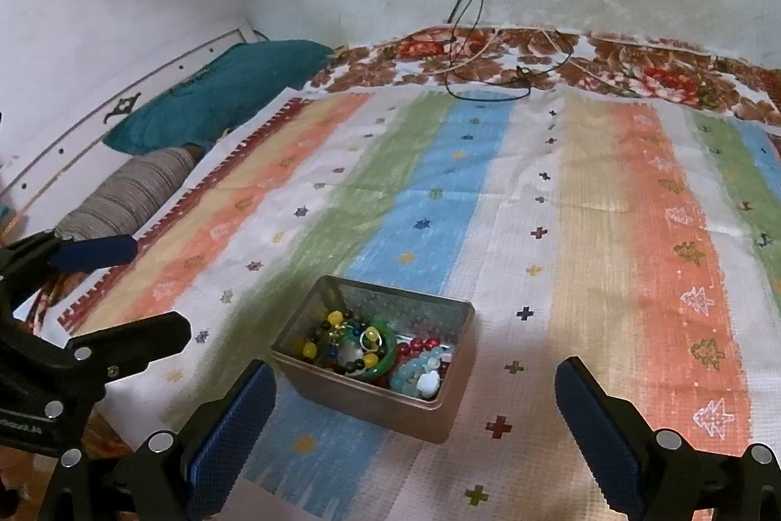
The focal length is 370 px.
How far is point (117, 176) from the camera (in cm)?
64.5
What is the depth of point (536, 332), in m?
0.319
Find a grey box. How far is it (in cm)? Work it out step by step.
Pixel: (414, 314)
Edge pixels: (352, 415), (395, 288)
Apparent size = √((395 − 352)² + (415 − 288)²) = 134 px
True size ≈ 10.9 cm
Distance from the camera = focal length × true size / apparent size = 370 × 10.9 / 134 = 30.1 cm
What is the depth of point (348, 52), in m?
1.029
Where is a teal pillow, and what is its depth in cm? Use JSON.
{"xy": [232, 87], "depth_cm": 81.0}
